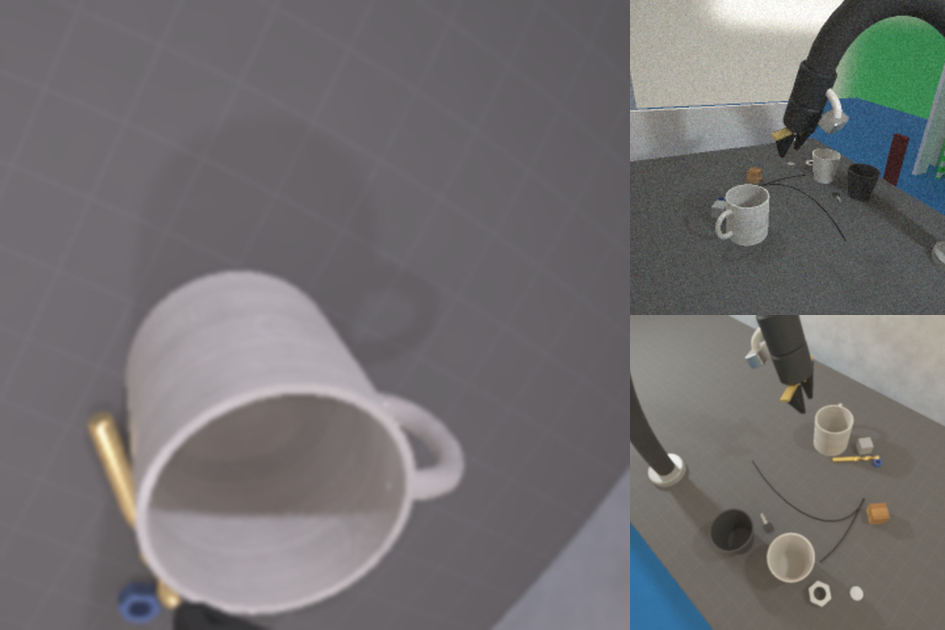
How far into the scene is the spot at 228,461, counting from the camera? [cm]
30.9 cm.
distance the nut at 138,608 and the spot at 545,360
[cm]
23.8 cm.
Looking at this photo, what's the depth of the mug at 269,461? [cm]
30.7 cm.
Based on this photo, what's the distance between the mug at 269,461 and the spot at 228,461? [cm]
1.9 cm.
Find the depth of the nut at 138,608. [cm]
33.2 cm.
I'm trying to tell which is farther from the camera, the spot at 461,264 or the spot at 500,522.
The spot at 500,522.
What's the distance between the spot at 269,110 and the spot at 461,264? [cm]
10.6 cm.
Which is nearer to us in this shot, the spot at 545,360 or the spot at 269,110?
The spot at 269,110.
